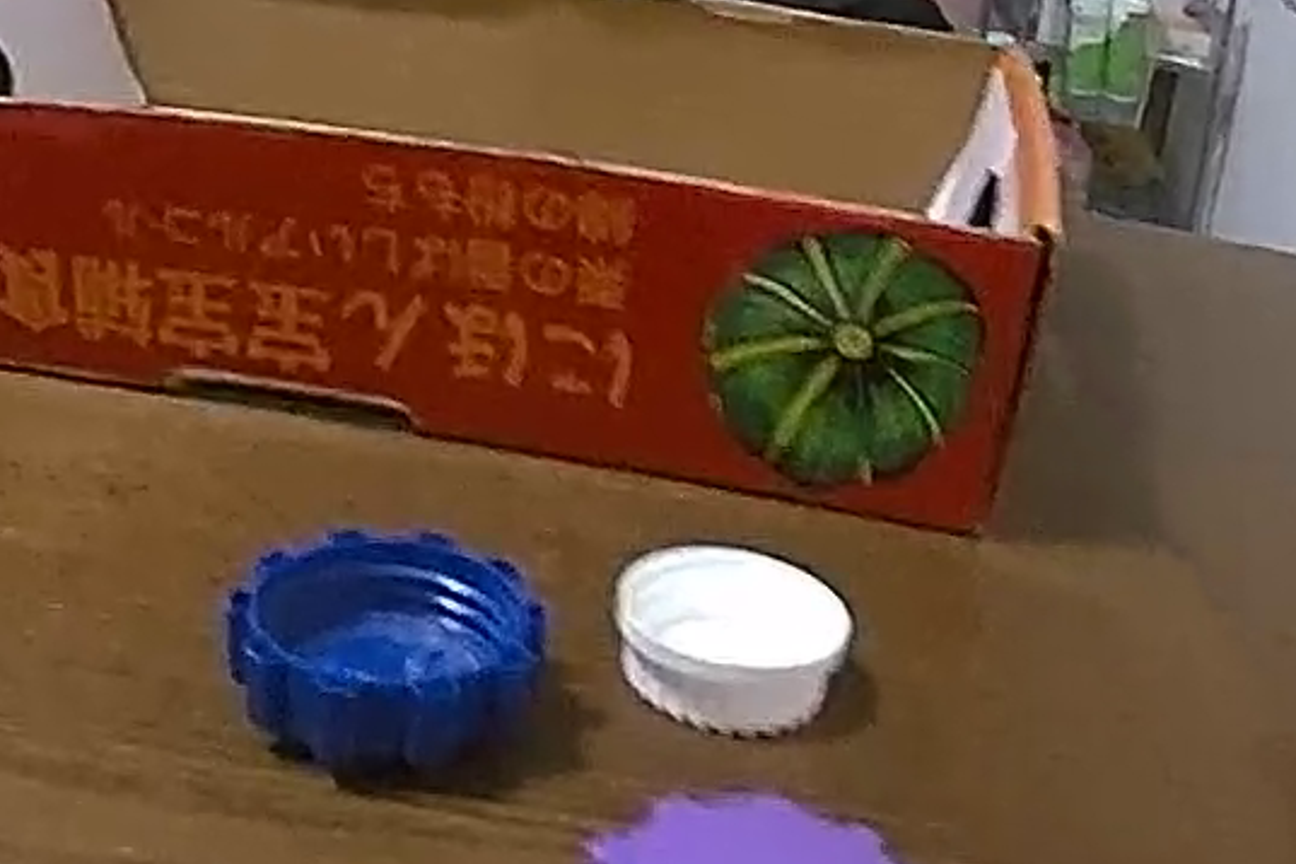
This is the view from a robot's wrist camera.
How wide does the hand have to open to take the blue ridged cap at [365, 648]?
5.2 centimetres.
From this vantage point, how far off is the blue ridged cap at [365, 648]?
31.4 centimetres.
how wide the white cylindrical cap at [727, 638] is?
4.2 centimetres.
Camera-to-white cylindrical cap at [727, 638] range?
31.5 centimetres.
